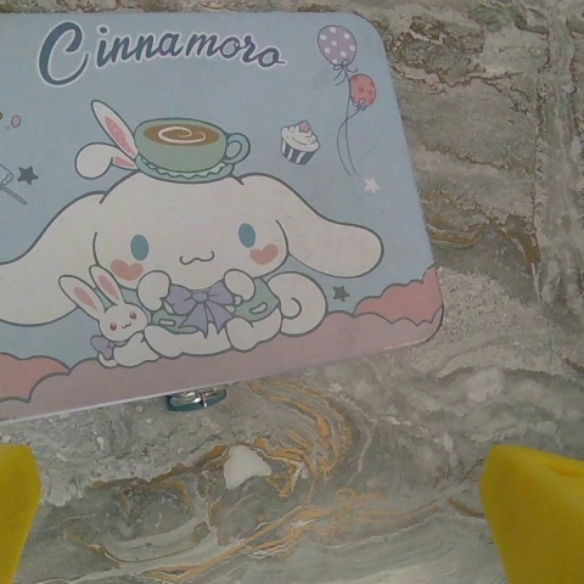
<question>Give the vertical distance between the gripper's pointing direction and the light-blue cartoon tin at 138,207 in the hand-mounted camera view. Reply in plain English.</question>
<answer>You need 2.9 cm up.</answer>
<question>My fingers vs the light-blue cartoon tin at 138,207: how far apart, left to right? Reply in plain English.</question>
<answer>3.7 cm to the left, approximately.</answer>
